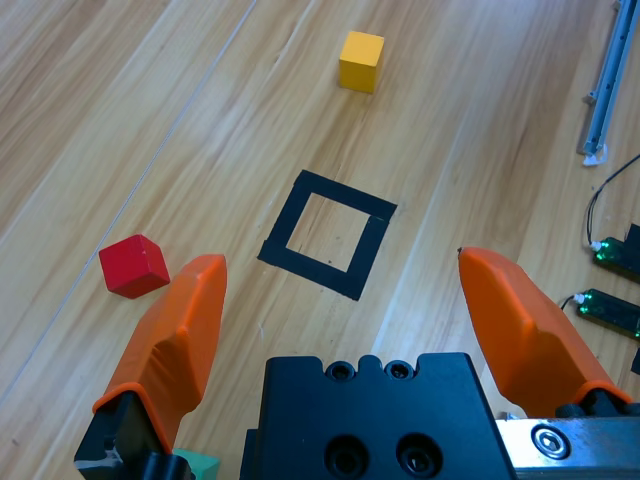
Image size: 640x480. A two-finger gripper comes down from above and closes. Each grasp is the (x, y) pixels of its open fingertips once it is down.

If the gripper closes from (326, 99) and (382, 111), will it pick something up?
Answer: No

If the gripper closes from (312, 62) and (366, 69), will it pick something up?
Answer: No

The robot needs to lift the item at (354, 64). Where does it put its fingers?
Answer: [[335, 65], [389, 76]]

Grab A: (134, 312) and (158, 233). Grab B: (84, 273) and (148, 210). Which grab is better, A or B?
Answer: A

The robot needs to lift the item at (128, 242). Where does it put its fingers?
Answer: [[97, 271], [183, 260]]

